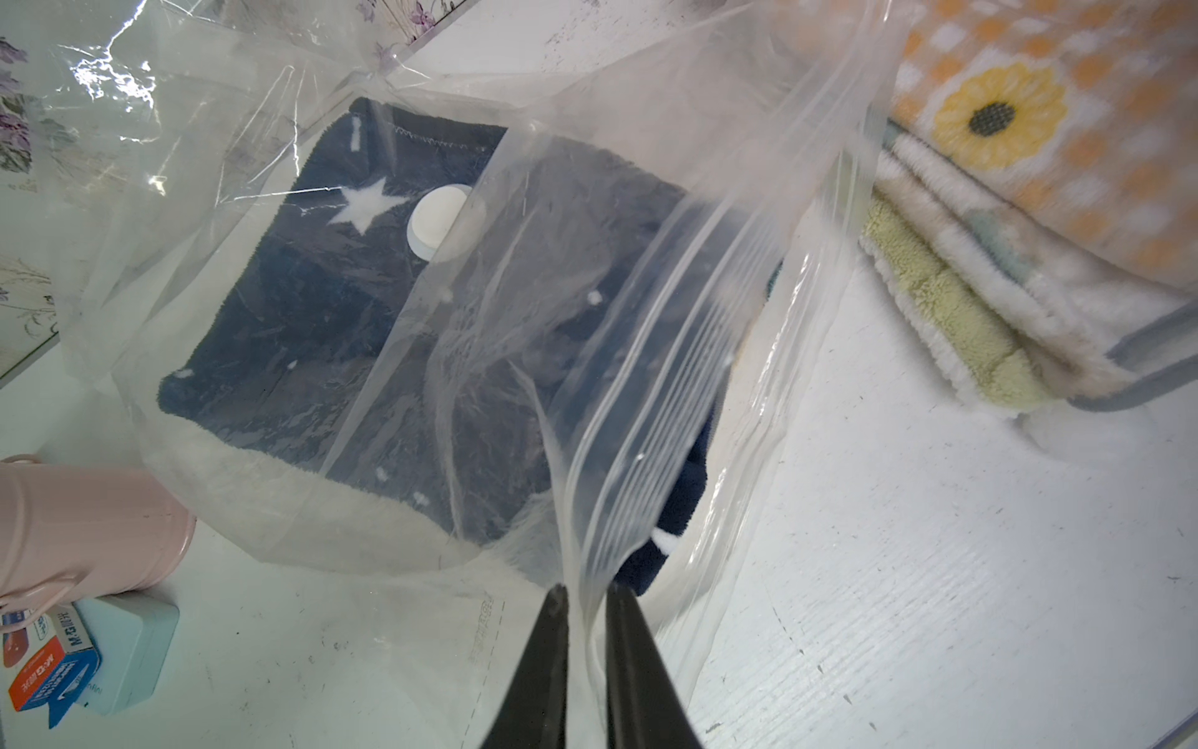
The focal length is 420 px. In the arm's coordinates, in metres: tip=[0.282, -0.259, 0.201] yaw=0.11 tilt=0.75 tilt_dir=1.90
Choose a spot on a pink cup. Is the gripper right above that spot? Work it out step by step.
Pink cup: pixel (97, 532)
Spot straight below the gripper: (651, 531)
Offset right in the image ~ -0.372 m
Offset up in the image ~ -0.002 m
Image right, in the arm's axes = (cos(yaw), sin(yaw)) = (cos(0.11), sin(0.11)) = (0.994, 0.110)
Image up, in the arm's axes = (-sin(yaw), cos(yaw)) = (-0.110, 0.994)
Move = offset right * image right + offset up * image up = -0.372 * (0.994, 0.110) + (-0.002) * (-0.110, 0.994) = (-0.370, -0.043) m
Goal = tip + move = (0.282, -0.259) + (-0.370, -0.043) = (-0.088, -0.302) m
Length of the move = sqrt((-0.370)**2 + (-0.043)**2) = 0.372 m
Lined up (within 0.02 m)? 0.372 >= 0.02, so no
